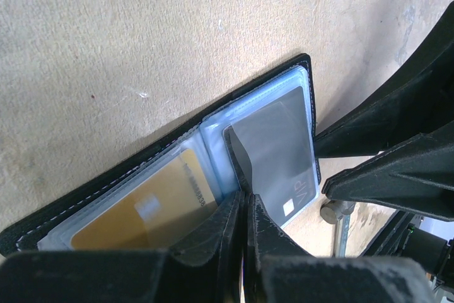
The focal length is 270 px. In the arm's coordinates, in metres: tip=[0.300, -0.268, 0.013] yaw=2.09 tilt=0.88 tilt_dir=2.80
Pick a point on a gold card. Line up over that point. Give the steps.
Gold card: at (164, 208)
Going straight down, the gripper lands at: (235, 193)
Gap right in the image ~ -0.046 m
Gap up in the image ~ 0.012 m (measured in the arm's xy plane; from this camera angle, the point appears below the landing spot)
Image right, in the arm's axes = (cos(yaw), sin(yaw)) = (cos(2.09), sin(2.09)) = (-0.496, 0.868)
Image up, in the arm's axes = (-sin(yaw), cos(yaw)) = (-0.868, -0.496)
Move = gap right * image right + gap up * image up = -0.046 * (-0.496, 0.868) + 0.012 * (-0.868, -0.496) = (0.012, -0.046) m
New position = tip + move = (0.300, -0.268) + (0.012, -0.046) = (0.312, -0.314) m
Distance to move = sqrt(0.012**2 + (-0.046)**2) = 0.048 m
Already lined up (within 0.02 m)? 0.048 >= 0.02, so no
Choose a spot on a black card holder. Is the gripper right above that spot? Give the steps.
Black card holder: at (17, 239)
Going straight down, the gripper lands at: (235, 193)
Gap right in the image ~ -0.092 m
Gap up in the image ~ 0.016 m (measured in the arm's xy plane; from this camera angle, the point appears below the landing spot)
Image right, in the arm's axes = (cos(yaw), sin(yaw)) = (cos(2.09), sin(2.09)) = (-0.496, 0.868)
Image up, in the arm's axes = (-sin(yaw), cos(yaw)) = (-0.868, -0.496)
Move = gap right * image right + gap up * image up = -0.092 * (-0.496, 0.868) + 0.016 * (-0.868, -0.496) = (0.032, -0.088) m
New position = tip + move = (0.300, -0.268) + (0.032, -0.088) = (0.332, -0.356) m
Distance to move = sqrt(0.032**2 + (-0.088)**2) = 0.094 m
Lined up (within 0.02 m)? 0.094 >= 0.02, so no
